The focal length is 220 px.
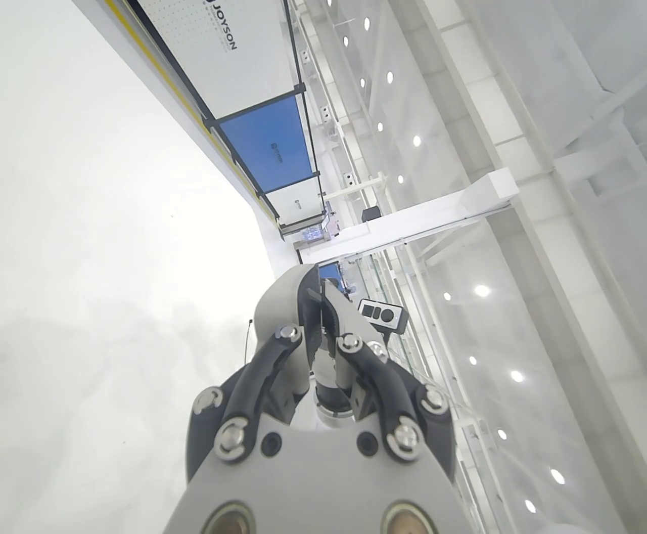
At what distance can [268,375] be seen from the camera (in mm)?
77

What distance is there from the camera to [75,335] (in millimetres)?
151

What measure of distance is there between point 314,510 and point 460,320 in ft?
16.26

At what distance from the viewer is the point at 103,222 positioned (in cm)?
19.6

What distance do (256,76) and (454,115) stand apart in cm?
301.5

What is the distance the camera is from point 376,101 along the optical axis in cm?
437.1

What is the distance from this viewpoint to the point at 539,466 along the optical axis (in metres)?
3.34

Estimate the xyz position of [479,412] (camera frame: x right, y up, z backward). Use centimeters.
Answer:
(301.3, -259.0, -419.1)

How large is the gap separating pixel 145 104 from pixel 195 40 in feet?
5.13

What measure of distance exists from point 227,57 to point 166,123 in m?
1.56

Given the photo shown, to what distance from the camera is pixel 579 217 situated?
2.48 meters

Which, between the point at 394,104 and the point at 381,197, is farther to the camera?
the point at 381,197

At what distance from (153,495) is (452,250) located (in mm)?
4549

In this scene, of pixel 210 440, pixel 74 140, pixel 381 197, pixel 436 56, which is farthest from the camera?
pixel 381 197

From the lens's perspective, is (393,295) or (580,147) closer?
(580,147)

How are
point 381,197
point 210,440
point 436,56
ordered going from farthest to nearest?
point 381,197 > point 436,56 > point 210,440

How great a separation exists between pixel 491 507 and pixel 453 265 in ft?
15.24

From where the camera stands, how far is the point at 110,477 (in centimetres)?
14.6

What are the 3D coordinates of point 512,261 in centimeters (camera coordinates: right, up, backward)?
(262.4, 15.3, -303.5)

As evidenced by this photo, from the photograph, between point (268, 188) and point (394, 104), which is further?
point (394, 104)

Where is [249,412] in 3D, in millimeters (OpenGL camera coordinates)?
(-20, -40, -65)

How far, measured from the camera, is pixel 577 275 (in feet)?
8.10

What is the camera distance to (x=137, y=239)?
22.7 centimetres
